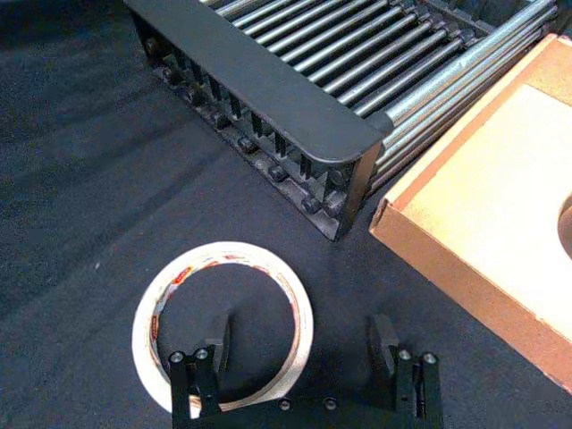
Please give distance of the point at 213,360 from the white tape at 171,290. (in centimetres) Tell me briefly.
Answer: Approximately 6.0 cm.
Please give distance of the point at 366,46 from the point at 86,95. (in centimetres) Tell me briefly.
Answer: Approximately 23.3 cm.
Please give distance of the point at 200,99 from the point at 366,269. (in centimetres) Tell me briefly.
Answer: Approximately 17.7 cm.
